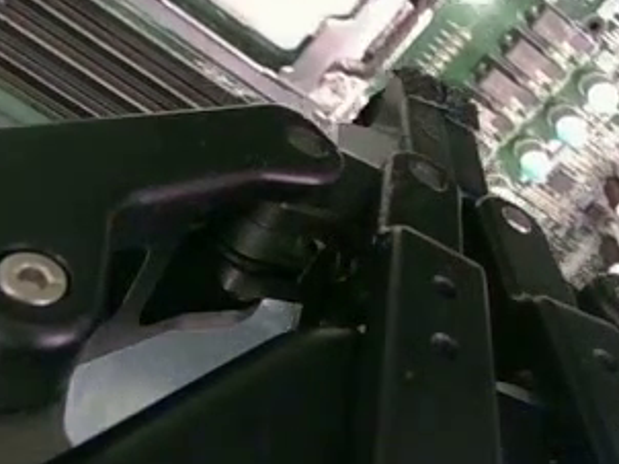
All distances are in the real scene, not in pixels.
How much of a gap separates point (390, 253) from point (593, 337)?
26 millimetres

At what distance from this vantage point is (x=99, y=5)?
0.708 feet

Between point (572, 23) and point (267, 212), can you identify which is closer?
point (267, 212)

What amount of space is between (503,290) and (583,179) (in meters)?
0.141

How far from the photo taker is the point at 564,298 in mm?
108

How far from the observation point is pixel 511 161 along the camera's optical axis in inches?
9.15

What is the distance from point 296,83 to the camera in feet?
0.715

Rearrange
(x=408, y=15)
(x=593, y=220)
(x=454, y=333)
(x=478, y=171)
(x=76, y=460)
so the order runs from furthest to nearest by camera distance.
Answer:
(x=593, y=220), (x=408, y=15), (x=478, y=171), (x=454, y=333), (x=76, y=460)

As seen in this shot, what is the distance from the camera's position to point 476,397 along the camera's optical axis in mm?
78

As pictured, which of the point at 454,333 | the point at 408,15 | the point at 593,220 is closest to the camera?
the point at 454,333

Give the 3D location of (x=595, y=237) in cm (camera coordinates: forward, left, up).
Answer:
(24.5, -8.8, -0.2)

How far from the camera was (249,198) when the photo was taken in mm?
102

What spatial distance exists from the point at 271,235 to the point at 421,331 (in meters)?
0.031

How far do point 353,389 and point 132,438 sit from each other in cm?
2.2

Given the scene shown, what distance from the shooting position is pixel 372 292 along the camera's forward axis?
0.303ft

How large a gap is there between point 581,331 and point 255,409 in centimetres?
4.2

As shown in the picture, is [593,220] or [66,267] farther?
[593,220]

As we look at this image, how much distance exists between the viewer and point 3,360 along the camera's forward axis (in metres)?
0.068

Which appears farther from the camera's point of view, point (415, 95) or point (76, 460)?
point (415, 95)

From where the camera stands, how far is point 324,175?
10.8 cm

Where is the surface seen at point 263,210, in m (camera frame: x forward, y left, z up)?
(0.105, 0.006, 0.003)

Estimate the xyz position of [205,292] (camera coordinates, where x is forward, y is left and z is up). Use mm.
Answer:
(108, 13, -8)
